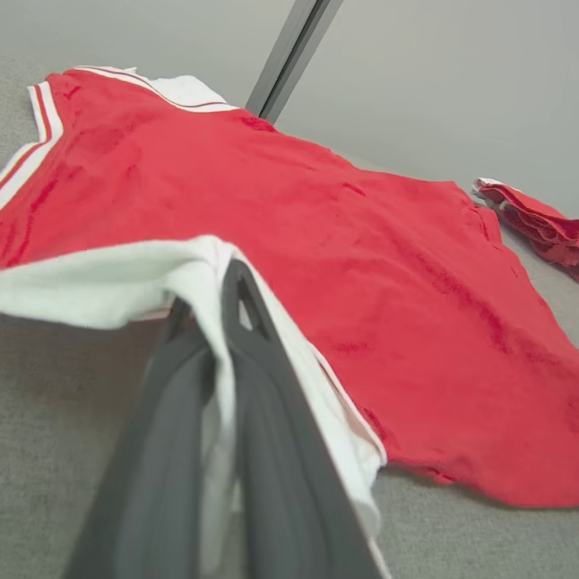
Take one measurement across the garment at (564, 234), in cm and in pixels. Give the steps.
Actual size ≈ 5.0 cm
Edge pixels: (548, 261), (574, 220)
Size in the image = √((574 − 548)² + (261 − 220)²) = 49 px
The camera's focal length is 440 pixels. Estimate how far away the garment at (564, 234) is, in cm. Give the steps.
Distance = focal length × actual size / size in the image = 440 × 5.0 / 49 = 44.9 cm
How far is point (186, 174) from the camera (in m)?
0.293
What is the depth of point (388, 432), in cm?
21.0
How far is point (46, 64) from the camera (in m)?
0.362
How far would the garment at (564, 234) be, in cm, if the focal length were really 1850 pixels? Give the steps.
Distance = focal length × actual size / size in the image = 1850 × 5.0 / 49 = 188.8 cm
